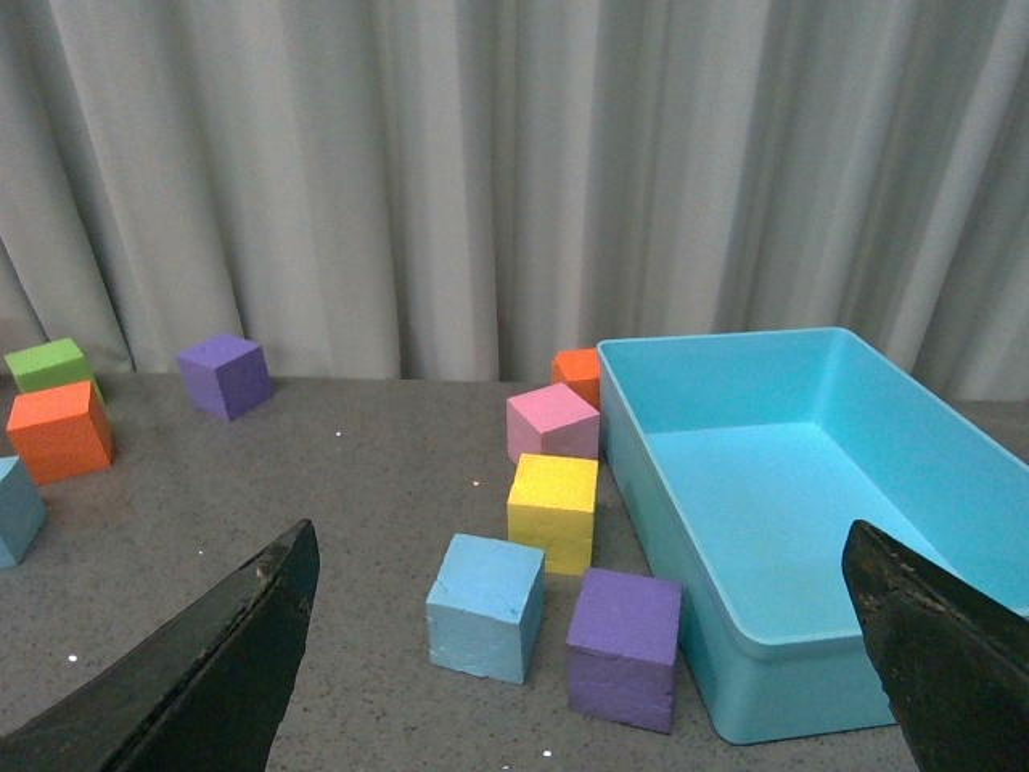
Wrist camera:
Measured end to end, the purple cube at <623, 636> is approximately 0.08 meters.
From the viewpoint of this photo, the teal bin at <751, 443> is 0.61 meters away.
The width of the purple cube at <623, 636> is 0.06 meters.
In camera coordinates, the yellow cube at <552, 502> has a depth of 0.44 meters.
